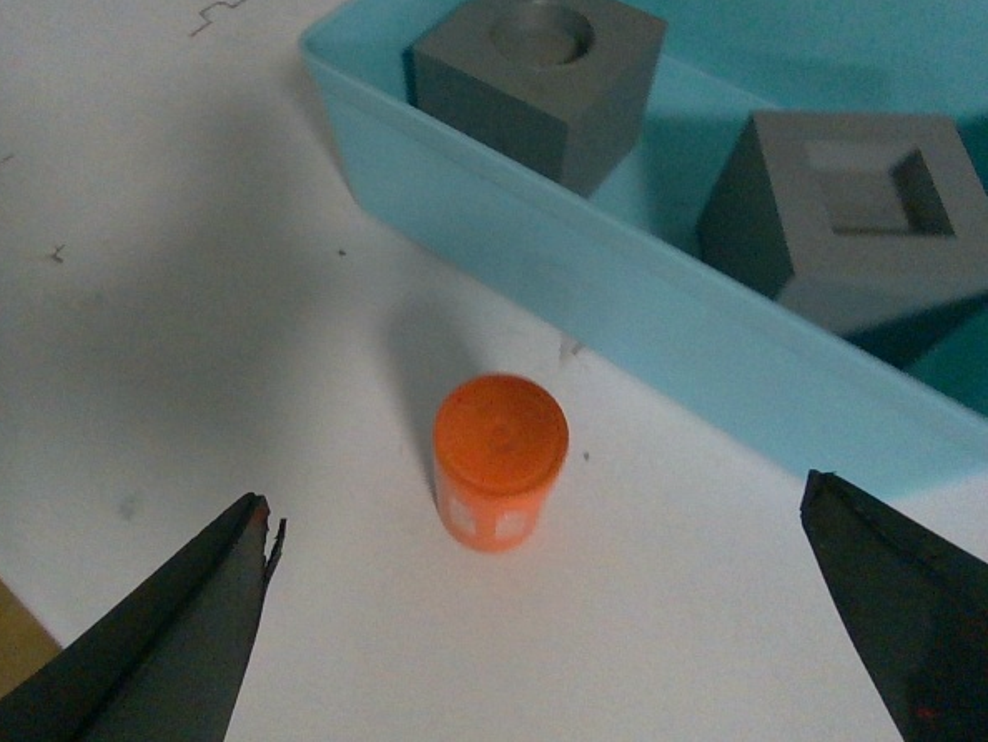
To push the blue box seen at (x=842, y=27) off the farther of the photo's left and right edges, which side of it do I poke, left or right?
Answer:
right
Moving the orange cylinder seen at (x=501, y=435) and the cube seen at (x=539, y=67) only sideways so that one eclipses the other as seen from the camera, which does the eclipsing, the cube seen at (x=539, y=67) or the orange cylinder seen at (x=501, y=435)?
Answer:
the orange cylinder
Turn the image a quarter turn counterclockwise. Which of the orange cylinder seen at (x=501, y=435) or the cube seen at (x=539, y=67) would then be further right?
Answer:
the orange cylinder
